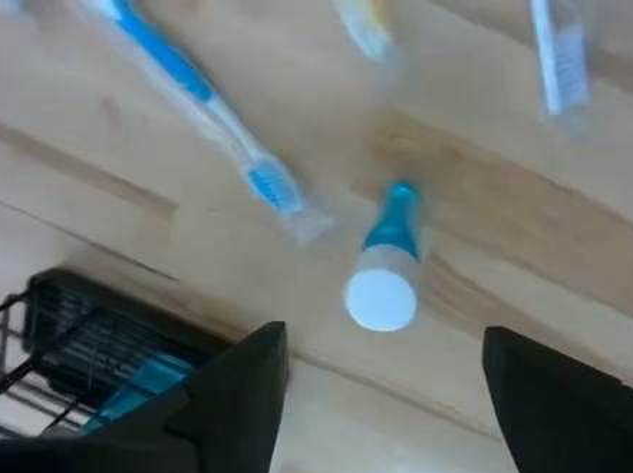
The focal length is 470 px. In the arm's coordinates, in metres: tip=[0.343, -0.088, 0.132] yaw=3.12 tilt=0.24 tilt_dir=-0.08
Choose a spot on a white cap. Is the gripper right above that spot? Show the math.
White cap: pixel (385, 280)
Going straight down, the gripper lands at: (403, 294)
Gap right in the image ≈ -0.005 m
Gap up in the image ≈ 0.004 m
Image right, in the arm's axes = (cos(yaw), sin(yaw)) = (cos(3.12), sin(3.12)) = (-1.000, 0.022)
Image up, in the arm's axes = (-sin(yaw), cos(yaw)) = (-0.022, -1.000)
Move = gap right × image right + gap up × image up = -0.005 × (-1.000, 0.022) + 0.004 × (-0.022, -1.000) = (0.005, -0.004) m
Goal = tip + move = (0.343, -0.088) + (0.005, -0.004) = (0.348, -0.092) m
Distance to move = √(0.005² + (-0.004)²) = 0.006 m
Lined up (within 0.02 m)? 0.006 < 0.02, so yes
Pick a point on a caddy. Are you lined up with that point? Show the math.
Caddy: pixel (53, 357)
Going straight down, the gripper lands at: (403, 294)
Gap right in the image ≈ -0.215 m
Gap up in the image ≈ -0.090 m
Image right, in the arm's axes = (cos(yaw), sin(yaw)) = (cos(3.12), sin(3.12)) = (-1.000, 0.022)
Image up, in the arm's axes = (-sin(yaw), cos(yaw)) = (-0.022, -1.000)
Move = gap right × image right + gap up × image up = -0.215 × (-1.000, 0.022) + (-0.090) × (-0.022, -1.000) = (0.217, 0.085) m
Goal = tip + move = (0.343, -0.088) + (0.217, 0.085) = (0.560, -0.003) m
Distance to move = √(0.217² + 0.085²) = 0.233 m
Lined up (within 0.02 m)? 0.233 ≥ 0.02, so no
